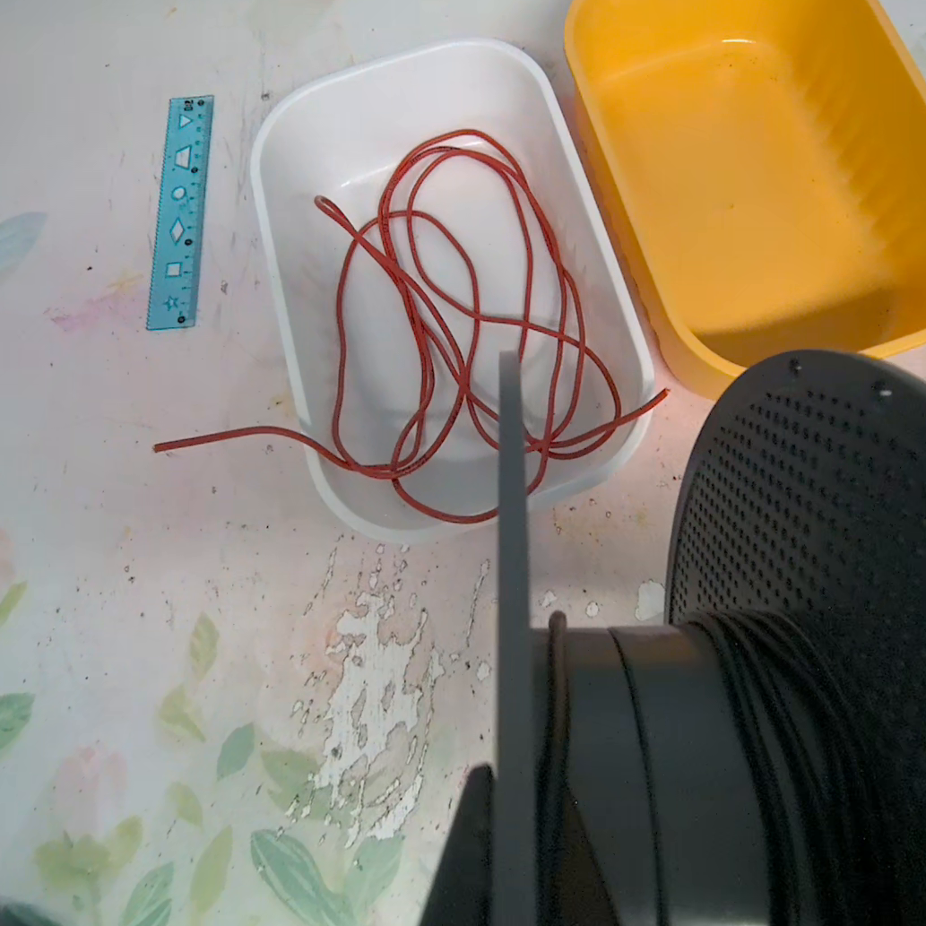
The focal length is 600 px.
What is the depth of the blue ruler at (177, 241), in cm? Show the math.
True size ≈ 16.0 cm
Endpoints: (170, 329), (189, 96)
Size in pixels = √((189 - 170)² + (329 - 96)²) = 234 px
Depth = focal length · true size / size in pixels = 600 · 16.0 / 234 = 41.0 cm
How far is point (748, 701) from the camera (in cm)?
11.4
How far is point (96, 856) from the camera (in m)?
0.30
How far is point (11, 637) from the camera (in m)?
0.33
